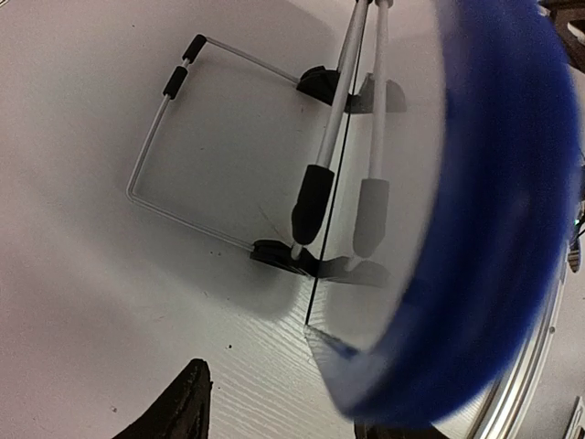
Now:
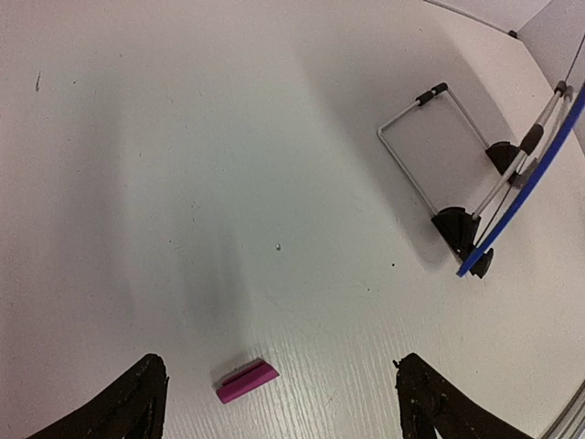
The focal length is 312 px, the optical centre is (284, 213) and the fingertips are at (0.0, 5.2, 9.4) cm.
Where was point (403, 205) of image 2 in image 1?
[205, 269]
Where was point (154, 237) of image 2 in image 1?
out of view
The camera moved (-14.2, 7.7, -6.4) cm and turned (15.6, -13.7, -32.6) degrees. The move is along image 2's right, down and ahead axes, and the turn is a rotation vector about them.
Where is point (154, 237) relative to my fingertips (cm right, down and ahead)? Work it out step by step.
Match in image 1: out of view, so can't triangulate
Estimated depth ≈ 20.1 cm
Right of the camera ≈ -8.9 cm
Down from the camera ≈ 1.6 cm
Offset = (right, down, depth) - fingertips = (-8.9, 1.6, 20.1) - (0.0, 5.2, 9.4) = (-8.9, -3.6, 10.7) cm
Between the fingers? no
